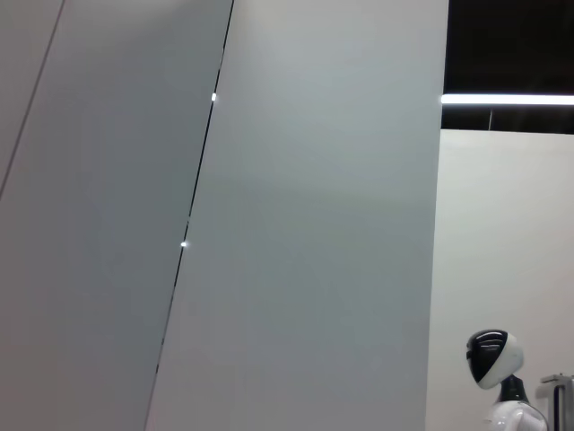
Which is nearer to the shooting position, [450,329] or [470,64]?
[450,329]

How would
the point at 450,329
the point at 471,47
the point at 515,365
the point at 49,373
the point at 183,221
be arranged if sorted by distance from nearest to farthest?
the point at 49,373, the point at 183,221, the point at 515,365, the point at 450,329, the point at 471,47

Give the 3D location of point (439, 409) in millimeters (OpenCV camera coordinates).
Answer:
(669, 809, 2337)

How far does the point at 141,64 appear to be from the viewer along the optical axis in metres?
0.73

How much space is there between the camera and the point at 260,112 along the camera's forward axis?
3.154 feet

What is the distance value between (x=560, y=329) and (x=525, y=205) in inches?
24.60

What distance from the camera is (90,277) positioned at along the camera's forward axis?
2.110 feet

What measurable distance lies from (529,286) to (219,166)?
2.10 metres

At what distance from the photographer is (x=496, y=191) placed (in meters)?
2.79

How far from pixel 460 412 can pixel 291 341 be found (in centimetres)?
179.0

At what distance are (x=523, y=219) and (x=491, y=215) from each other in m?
0.15

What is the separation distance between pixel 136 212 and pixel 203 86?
0.985 ft

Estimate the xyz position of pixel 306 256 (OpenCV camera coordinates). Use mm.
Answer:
(40, 60, 862)

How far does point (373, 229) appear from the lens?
0.86m

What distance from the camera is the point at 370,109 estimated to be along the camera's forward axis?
0.94m

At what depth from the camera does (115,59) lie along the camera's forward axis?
67.5 centimetres

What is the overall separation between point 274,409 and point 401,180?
1.328 feet

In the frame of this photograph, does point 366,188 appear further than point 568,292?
No

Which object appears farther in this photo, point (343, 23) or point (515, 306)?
point (515, 306)

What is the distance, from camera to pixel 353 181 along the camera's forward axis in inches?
35.27

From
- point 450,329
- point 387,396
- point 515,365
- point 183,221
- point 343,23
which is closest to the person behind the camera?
point 387,396

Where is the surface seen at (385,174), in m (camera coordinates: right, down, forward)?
(0.170, -0.071, 0.894)

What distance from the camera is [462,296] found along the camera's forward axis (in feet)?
8.39
